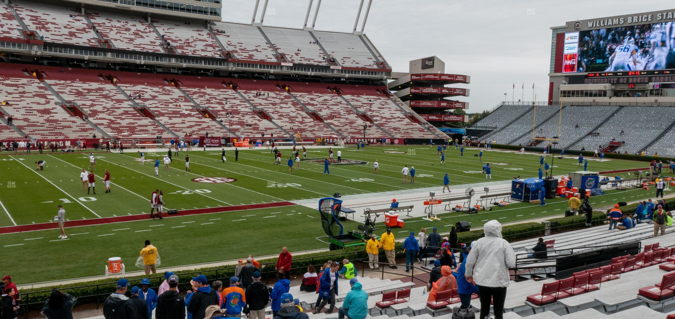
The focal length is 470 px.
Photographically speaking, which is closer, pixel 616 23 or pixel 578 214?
pixel 578 214

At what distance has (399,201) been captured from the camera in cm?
2444

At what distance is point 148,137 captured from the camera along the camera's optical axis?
173 ft

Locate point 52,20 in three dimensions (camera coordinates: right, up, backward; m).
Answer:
(-39.32, 19.14, -64.50)

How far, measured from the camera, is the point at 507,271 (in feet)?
19.3

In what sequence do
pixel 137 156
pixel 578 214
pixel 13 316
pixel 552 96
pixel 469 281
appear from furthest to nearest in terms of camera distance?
pixel 552 96 > pixel 137 156 > pixel 578 214 > pixel 13 316 > pixel 469 281

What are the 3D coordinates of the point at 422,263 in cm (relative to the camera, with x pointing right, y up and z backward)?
(266, -326, -1469)

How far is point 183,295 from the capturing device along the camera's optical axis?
11.8 m

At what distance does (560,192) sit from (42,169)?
1310 inches

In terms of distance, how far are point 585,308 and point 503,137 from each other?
6755 cm

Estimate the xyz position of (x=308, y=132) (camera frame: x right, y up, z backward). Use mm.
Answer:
(-4026, 3795, -65375)

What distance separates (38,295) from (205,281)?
539 centimetres

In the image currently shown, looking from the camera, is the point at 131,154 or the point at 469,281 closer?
the point at 469,281

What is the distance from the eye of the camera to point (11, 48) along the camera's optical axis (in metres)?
57.3

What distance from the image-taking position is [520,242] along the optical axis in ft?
53.4

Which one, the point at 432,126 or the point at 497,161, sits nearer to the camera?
the point at 497,161

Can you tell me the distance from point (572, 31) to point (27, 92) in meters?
75.2

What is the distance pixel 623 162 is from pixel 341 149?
30702mm

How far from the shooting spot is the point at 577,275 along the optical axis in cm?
959

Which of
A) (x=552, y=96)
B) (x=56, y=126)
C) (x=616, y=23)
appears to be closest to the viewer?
(x=56, y=126)

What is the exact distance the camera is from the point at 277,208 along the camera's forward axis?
22.1 metres

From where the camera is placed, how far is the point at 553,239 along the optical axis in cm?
1487

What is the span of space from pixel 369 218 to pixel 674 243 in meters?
10.4
